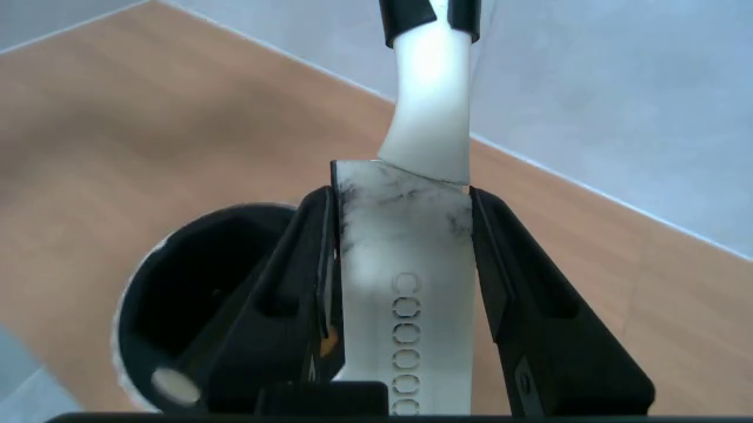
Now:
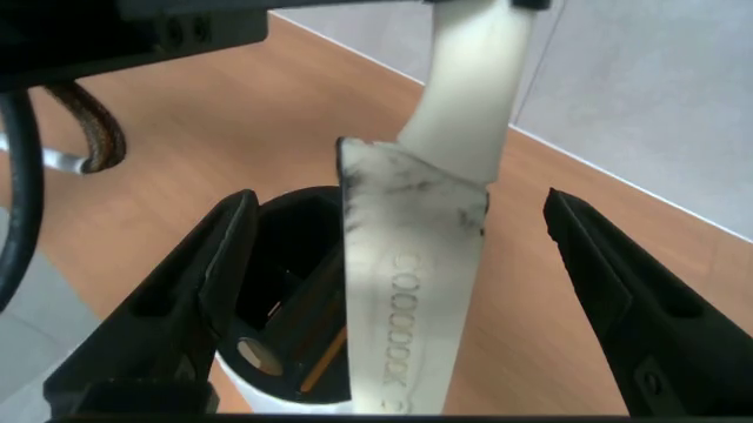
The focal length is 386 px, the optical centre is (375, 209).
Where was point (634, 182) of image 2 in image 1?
[574, 177]
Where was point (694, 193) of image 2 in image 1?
[628, 185]
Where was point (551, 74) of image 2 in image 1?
[489, 77]
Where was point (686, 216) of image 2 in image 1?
[622, 207]
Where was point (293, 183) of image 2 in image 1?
[240, 197]
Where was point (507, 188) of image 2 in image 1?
hidden
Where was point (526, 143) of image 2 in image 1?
[471, 145]
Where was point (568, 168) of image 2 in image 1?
[512, 167]
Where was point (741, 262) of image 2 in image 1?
[671, 247]
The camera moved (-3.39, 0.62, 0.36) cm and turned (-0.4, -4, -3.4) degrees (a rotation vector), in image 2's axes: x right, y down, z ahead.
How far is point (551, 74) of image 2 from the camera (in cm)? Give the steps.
Same point in image 1: (489, 77)
Lens distortion: small
Corrected for the turn = (489, 77) rotated by (0.4, 4, 3.4) degrees = (527, 79)
Disparity in x = 527 - 551 = -24 px
Pixels from centre = 527 - 375 = 152 px
Depth = (focal length * move right - pixels from centre * move ahead) / disparity = (386 * (-3.39) - 152 * 0.36) / (-24) = (-1308.54 - 54.72) / (-24) = -1363.26 / (-24) = 56.8 cm
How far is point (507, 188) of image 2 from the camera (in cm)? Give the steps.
Same point in image 1: hidden, so can't triangulate
Depth ~ 54.8 cm
